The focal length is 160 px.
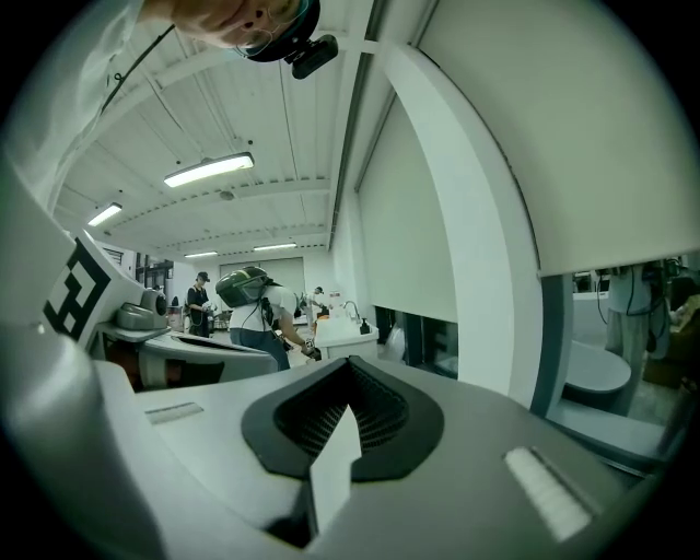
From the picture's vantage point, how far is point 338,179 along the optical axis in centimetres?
224.1

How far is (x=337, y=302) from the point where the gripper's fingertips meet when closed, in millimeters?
2925

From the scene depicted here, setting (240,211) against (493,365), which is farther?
(240,211)

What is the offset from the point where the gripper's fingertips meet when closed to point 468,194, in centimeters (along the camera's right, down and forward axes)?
(34.3, -29.7, 28.4)

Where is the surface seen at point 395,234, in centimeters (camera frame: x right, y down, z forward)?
(33.0, -33.5, 122.3)

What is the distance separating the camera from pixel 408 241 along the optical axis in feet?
3.423

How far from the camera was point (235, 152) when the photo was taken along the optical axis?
1470 millimetres

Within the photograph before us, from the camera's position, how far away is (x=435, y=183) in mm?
513

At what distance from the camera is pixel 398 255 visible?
1.209 m

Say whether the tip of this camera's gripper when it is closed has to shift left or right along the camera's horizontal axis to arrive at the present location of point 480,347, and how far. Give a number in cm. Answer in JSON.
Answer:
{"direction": "right", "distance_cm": 38.0}

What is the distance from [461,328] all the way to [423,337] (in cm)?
91.3

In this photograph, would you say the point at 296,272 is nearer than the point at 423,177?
No

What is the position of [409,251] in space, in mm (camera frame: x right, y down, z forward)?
(376, -179, 1046)

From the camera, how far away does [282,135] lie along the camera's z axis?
4.696 feet

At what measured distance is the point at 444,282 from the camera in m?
0.745

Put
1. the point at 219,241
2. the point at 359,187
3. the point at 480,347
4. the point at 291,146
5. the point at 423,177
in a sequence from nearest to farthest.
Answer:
1. the point at 480,347
2. the point at 423,177
3. the point at 291,146
4. the point at 359,187
5. the point at 219,241

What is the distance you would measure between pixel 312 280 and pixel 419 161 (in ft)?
11.268

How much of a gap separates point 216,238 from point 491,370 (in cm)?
497.3

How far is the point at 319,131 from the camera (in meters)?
1.495

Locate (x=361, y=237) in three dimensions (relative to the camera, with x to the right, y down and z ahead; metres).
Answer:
(0.120, -0.527, 2.116)

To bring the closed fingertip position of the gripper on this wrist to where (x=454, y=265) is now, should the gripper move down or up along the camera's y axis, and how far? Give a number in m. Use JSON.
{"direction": "up", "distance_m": 0.096}

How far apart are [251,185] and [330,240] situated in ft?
6.703

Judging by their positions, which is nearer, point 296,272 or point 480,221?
point 480,221

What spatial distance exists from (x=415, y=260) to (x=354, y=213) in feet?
4.665

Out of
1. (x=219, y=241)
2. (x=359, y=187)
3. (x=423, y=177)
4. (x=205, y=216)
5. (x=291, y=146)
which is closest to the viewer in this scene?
(x=423, y=177)

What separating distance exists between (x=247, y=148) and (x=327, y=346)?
2.337 metres

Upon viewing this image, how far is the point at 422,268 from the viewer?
3.025 feet
